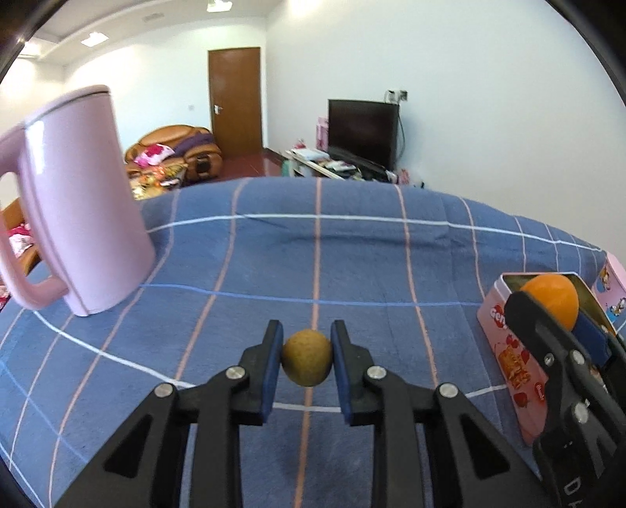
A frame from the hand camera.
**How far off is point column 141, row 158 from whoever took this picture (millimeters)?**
The camera is 2374 mm from point column 141, row 158.

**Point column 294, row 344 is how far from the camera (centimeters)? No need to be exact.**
That's 11 cm.

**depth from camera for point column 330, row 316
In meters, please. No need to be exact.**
0.19 m.

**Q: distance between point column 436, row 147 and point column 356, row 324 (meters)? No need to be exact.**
I get 1.39 m.

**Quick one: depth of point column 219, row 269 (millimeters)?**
The camera is 227 mm from point column 219, row 269.

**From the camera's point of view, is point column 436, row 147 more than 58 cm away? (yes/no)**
yes

